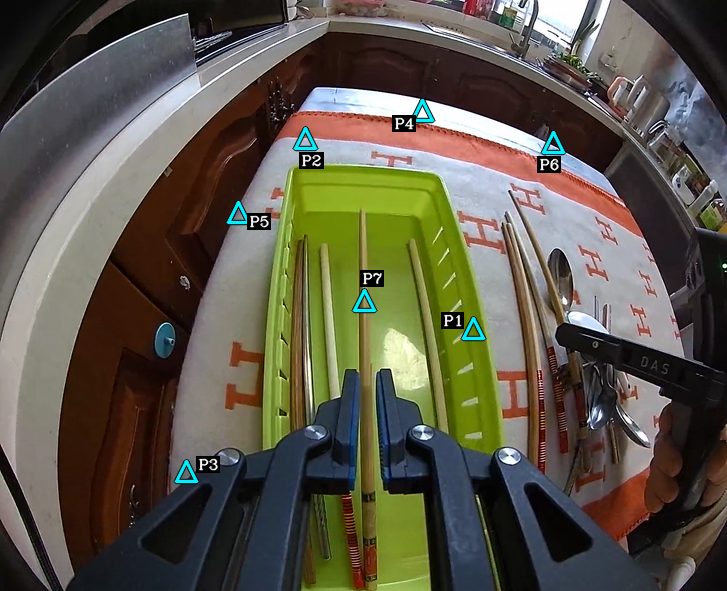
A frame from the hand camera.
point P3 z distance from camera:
13.0 cm
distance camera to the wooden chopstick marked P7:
15.4 cm
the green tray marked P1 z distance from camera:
15.3 cm
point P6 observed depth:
68.9 cm
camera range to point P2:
27.9 cm
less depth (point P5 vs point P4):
point P5
